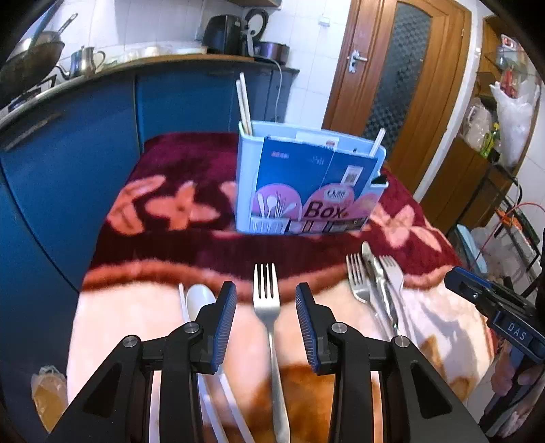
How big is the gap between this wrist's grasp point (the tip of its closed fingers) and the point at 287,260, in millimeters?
95

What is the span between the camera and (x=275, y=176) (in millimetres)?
193

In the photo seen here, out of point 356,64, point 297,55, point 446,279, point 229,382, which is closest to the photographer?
point 229,382

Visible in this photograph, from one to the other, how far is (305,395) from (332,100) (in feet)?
5.11

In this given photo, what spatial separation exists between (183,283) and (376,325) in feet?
0.65

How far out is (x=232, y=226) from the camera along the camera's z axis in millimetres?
265

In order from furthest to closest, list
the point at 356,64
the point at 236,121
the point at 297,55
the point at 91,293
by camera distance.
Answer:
the point at 297,55 > the point at 356,64 > the point at 236,121 > the point at 91,293

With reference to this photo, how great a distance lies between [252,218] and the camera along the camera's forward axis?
0.23 metres

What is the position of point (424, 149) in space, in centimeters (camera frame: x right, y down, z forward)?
(112.4, -59.9, 111.0)

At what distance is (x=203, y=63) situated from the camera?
50.2 centimetres

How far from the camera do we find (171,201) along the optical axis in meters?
0.27

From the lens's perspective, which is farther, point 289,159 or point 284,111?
point 284,111

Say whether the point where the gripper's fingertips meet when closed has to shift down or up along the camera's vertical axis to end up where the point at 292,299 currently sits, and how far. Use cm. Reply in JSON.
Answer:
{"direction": "down", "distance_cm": 2.7}

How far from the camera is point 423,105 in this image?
927mm

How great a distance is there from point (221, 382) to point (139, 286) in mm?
118

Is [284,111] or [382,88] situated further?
[284,111]

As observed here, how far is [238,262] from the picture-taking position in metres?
0.21

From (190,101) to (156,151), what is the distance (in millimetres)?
343

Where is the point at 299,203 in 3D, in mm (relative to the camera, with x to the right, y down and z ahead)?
(33, -31, 217)

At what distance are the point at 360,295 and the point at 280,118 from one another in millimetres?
1465

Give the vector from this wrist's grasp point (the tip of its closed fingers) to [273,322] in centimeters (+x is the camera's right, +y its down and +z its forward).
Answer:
(0.5, 4.3, 4.3)

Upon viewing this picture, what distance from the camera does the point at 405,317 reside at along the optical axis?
18.6 centimetres

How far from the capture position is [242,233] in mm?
247

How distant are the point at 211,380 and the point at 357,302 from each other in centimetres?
15.8

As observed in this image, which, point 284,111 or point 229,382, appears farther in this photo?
point 284,111

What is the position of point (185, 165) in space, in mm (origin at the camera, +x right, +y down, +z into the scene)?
(-142, -117, 331)

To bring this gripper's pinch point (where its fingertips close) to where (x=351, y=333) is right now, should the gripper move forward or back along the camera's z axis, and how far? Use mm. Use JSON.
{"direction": "back", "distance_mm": 57}
